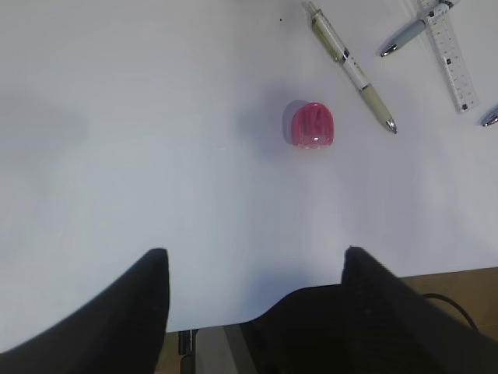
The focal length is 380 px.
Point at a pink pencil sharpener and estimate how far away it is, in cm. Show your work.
Location: (312, 128)
Endpoints: (312, 103), (312, 148)
Apparent size = 148 − 103 = 45 px
Actual size ≈ 4.1 cm
Distance = focal length × actual size / apparent size = 380 × 4.1 / 45 = 34.6 cm
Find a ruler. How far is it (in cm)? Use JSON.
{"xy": [450, 56], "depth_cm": 39.1}
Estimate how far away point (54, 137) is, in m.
0.316
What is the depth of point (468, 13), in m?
0.403
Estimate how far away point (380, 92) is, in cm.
37.9
